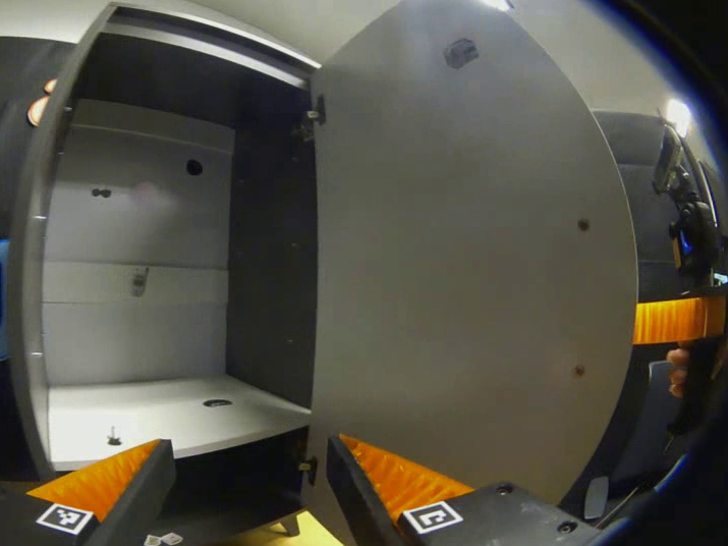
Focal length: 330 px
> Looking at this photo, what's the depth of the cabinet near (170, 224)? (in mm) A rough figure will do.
about 516 millimetres
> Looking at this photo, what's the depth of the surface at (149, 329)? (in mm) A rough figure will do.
about 475 millimetres
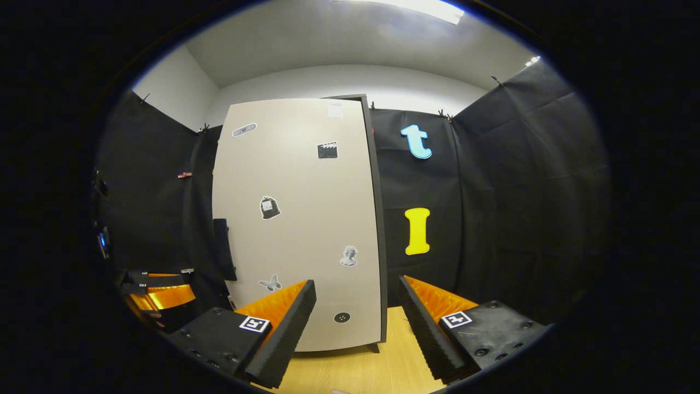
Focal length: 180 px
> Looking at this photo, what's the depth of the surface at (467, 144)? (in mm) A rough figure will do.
about 903 millimetres
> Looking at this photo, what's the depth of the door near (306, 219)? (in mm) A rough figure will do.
about 318 millimetres
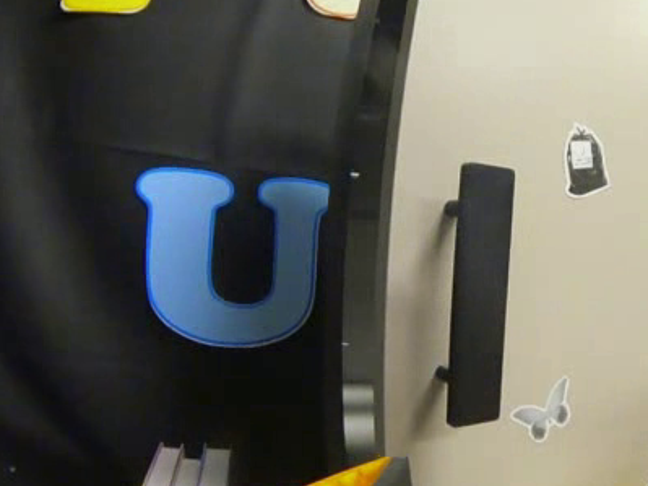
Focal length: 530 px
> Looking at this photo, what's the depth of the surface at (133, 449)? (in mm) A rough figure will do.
about 817 millimetres
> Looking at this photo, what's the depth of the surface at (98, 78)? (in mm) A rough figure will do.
about 800 millimetres
